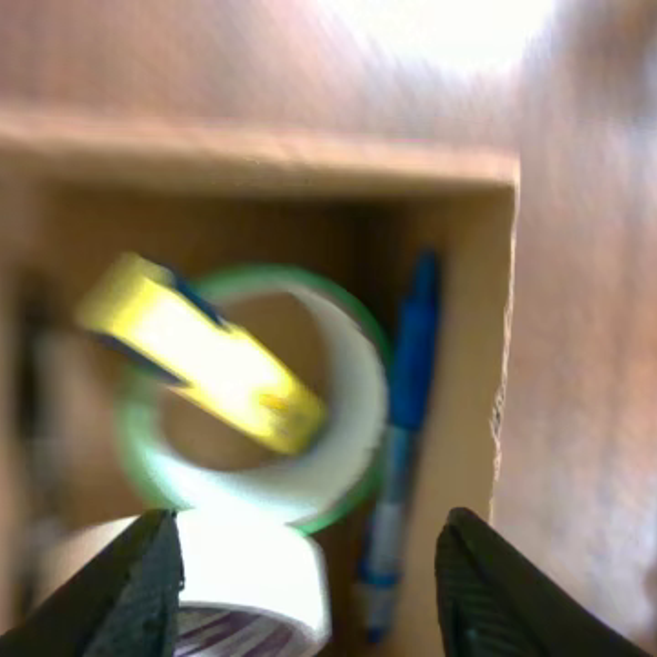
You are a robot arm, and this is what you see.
Distance and direction, both horizontal and vertical, from the gripper's aim to the yellow highlighter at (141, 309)? 1.8in to the left, 0.4in up
find the forward offset of the pale tape roll at (300, 491) from the fingertips along the tool axis 3.7in
How far forward until the jaws are level with the yellow highlighter? 2.7in
For this frame, decide whether the end effector is aligned with the pale tape roll at (300, 491) to within 1.9in. no
